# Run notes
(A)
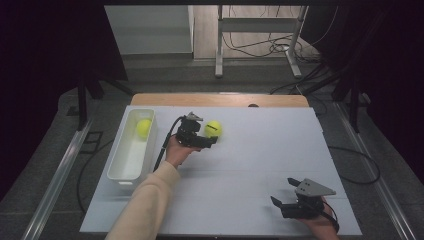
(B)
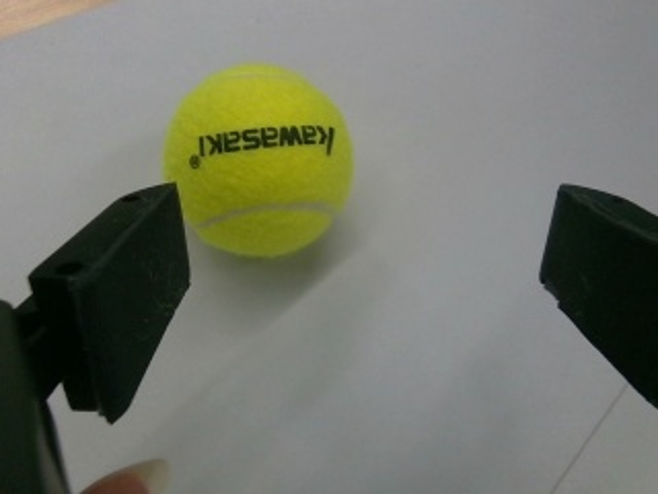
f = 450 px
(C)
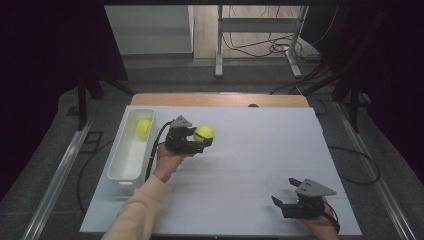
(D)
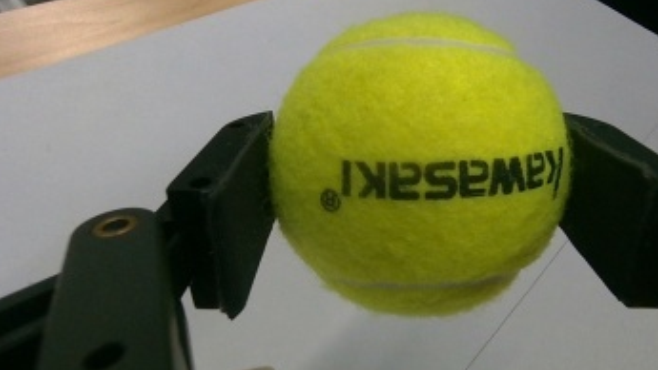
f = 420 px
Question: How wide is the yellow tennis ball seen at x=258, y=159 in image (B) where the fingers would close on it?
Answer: About 6.1 centimetres

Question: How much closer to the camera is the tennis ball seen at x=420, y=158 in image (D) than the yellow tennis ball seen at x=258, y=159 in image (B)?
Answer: 6.9 centimetres

